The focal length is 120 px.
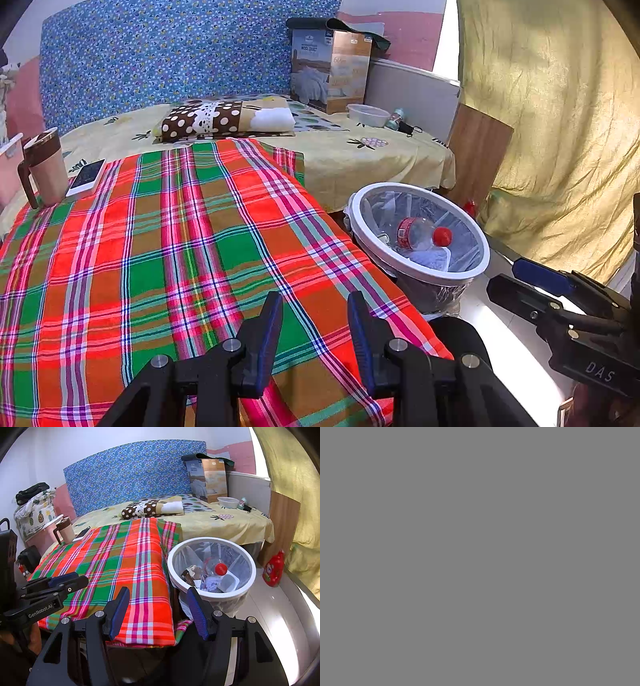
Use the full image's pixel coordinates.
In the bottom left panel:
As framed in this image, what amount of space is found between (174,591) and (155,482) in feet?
4.80

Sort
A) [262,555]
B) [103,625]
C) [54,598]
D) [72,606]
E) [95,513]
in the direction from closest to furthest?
[103,625], [54,598], [72,606], [262,555], [95,513]

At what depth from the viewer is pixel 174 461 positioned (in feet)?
3.79

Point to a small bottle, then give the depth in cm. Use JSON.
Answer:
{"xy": [242, 503], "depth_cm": 84.6}

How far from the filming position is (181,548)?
1.215 feet

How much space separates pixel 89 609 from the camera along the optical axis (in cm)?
21.3

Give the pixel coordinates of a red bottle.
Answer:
(273, 567)

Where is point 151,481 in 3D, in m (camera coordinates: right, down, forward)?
(-0.064, -0.971, 1.306)

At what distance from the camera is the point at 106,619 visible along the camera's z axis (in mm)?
71

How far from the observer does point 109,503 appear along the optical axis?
4.633 ft

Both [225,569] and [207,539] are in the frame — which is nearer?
[225,569]

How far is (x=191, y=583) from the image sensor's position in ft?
1.02

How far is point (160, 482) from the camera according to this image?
1324 millimetres

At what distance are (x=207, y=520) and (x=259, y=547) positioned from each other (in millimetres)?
581

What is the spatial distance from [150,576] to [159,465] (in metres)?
1.50

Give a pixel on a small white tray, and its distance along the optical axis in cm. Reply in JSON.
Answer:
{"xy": [228, 582], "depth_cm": 31.1}

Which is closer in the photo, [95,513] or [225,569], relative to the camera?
[225,569]

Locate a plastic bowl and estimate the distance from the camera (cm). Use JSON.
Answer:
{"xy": [228, 502], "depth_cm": 89.1}

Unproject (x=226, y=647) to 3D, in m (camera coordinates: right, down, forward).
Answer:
(0.036, 0.046, 0.044)

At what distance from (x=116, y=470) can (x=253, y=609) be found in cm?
192.6

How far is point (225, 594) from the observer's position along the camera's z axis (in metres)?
0.20

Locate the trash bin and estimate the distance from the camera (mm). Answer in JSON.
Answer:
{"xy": [251, 566], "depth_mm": 253}
